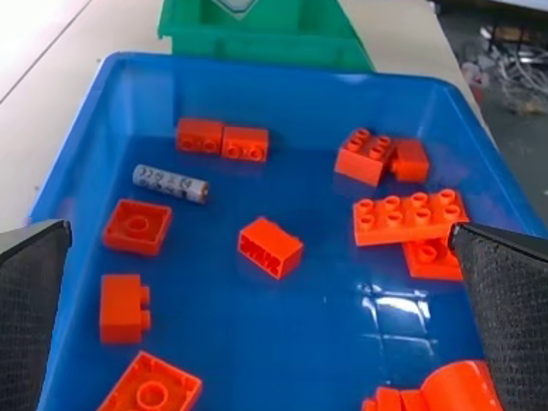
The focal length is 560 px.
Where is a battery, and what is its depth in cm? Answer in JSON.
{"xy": [189, 188], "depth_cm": 33.2}
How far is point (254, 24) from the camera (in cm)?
48.4
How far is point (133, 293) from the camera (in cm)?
26.2
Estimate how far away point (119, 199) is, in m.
0.34
